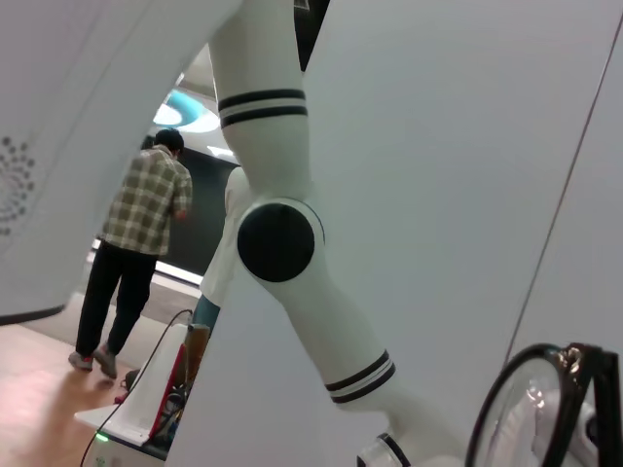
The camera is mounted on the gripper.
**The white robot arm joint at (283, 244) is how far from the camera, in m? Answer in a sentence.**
The scene depth at the white robot arm joint at (283, 244) is 0.40 metres.

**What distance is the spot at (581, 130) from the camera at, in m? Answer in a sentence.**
The distance from the camera to the spot at (581, 130) is 0.73 metres.

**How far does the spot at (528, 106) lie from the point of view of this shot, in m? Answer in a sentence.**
Along the camera's viewing axis, the spot at (528, 106) is 0.74 metres out.

